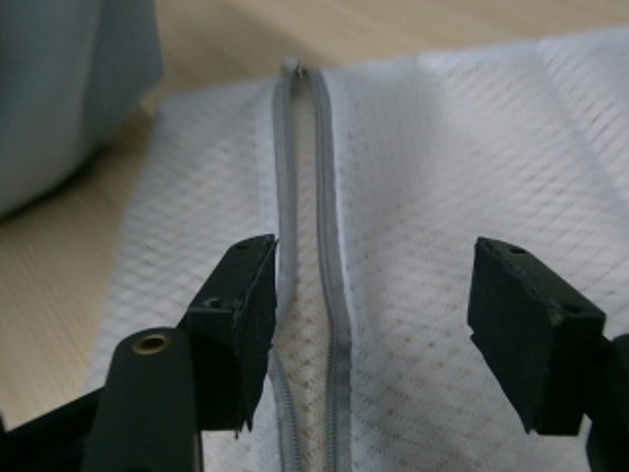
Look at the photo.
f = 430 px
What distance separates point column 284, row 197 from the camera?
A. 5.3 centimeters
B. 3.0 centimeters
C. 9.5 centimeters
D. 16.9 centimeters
D
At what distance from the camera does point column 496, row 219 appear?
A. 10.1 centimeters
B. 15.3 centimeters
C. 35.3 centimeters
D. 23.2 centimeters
B
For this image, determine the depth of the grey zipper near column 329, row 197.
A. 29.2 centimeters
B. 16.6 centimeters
B
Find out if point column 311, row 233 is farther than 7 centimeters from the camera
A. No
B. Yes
B
